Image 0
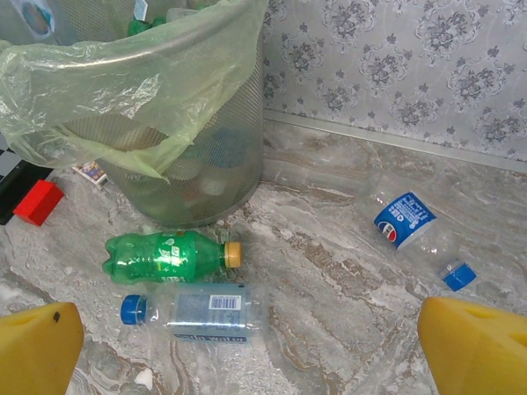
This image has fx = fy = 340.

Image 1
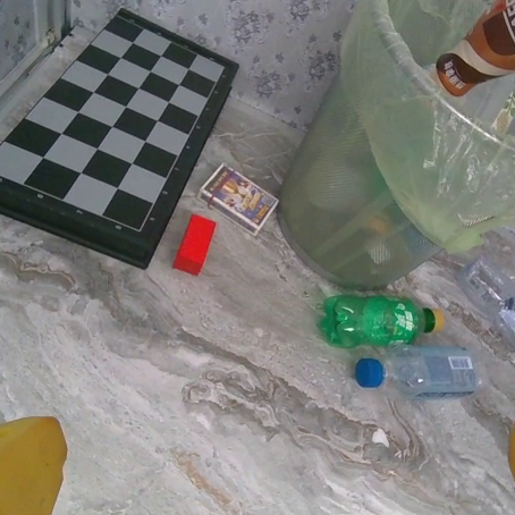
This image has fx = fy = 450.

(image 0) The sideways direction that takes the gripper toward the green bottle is left.
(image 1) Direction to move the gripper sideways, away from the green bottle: left.
